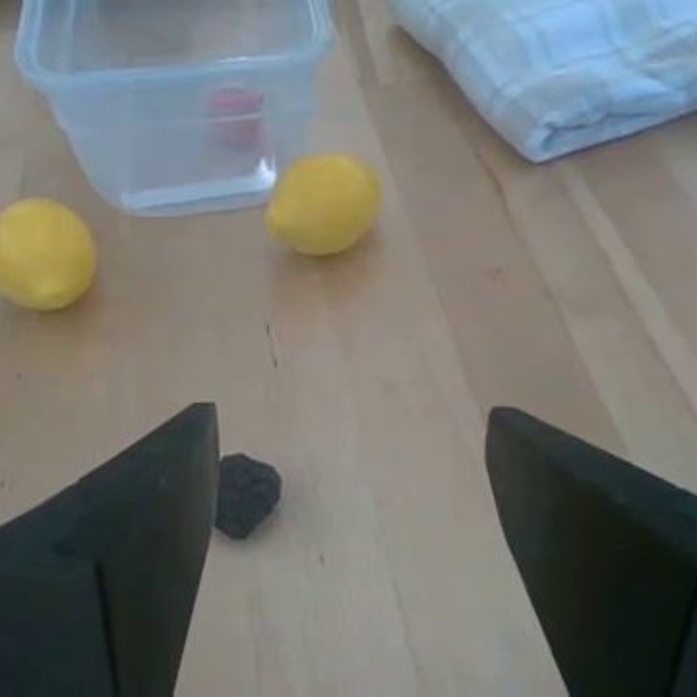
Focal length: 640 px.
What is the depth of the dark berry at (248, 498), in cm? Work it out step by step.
True size ≈ 2.5 cm
Opposite edges: (245, 536), (252, 459)
Size in pixels = √((252 − 245)² + (536 − 459)²) = 77 px
Distance = focal length × true size ÷ size in pixels = 640 × 2.5 ÷ 77 = 20.8 cm
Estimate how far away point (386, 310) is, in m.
0.267
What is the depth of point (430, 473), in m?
0.224
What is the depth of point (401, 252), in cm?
28.7
